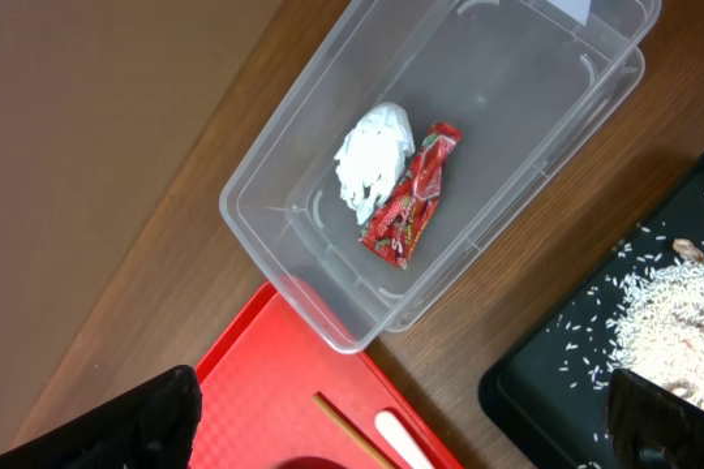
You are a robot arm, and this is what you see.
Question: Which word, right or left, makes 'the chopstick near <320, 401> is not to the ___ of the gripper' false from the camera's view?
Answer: Left.

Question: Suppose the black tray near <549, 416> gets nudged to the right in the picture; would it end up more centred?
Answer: No.

